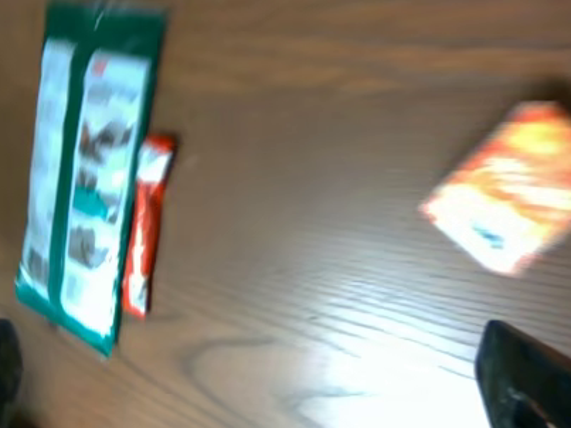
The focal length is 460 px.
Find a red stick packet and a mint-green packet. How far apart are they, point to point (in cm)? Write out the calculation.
Red stick packet: pixel (157, 148), depth ≈ 35.5 cm
Mint-green packet: pixel (104, 33), depth ≈ 37.5 cm
Offset across the image ≈ 10.8 cm
Depth offset = 37.5 - 35.5 = 2.0 cm
Total distance = sqrt(offset across the image^2 + depth offset^2) = sqrt(10.8^2 + 2.0^2) = 11.0 cm
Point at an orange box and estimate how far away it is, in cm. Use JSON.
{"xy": [541, 176], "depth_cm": 21.1}
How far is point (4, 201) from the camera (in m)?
0.490
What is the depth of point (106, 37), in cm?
37.4
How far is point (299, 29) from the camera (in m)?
0.297
